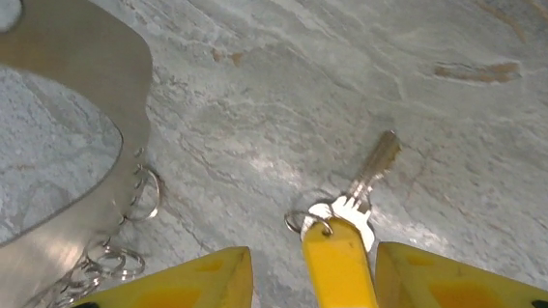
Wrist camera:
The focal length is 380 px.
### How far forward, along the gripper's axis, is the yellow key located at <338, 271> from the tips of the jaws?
0.03 m

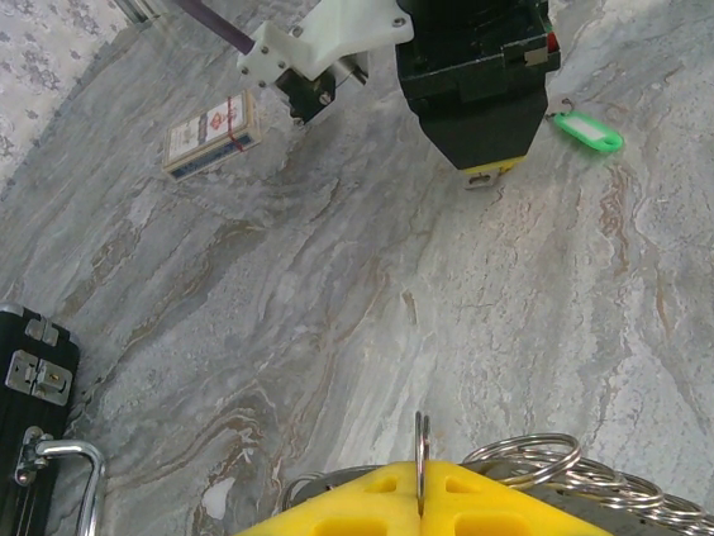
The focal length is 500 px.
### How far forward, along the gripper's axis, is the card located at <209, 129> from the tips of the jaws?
0.38 m

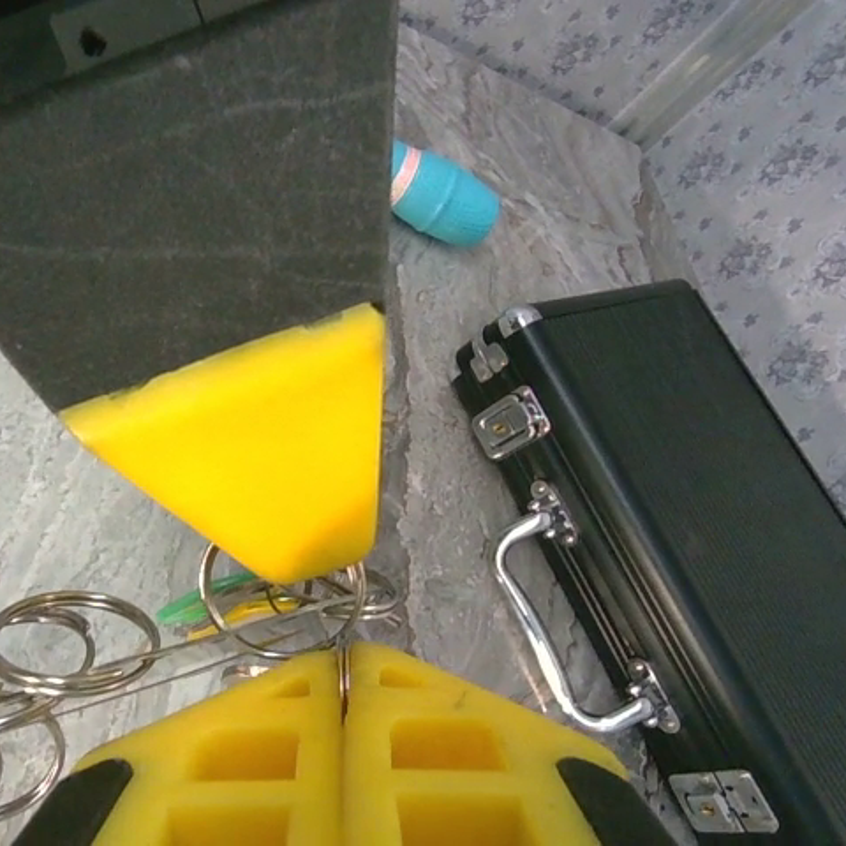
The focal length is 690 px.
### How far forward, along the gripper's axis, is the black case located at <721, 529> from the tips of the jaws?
0.22 m

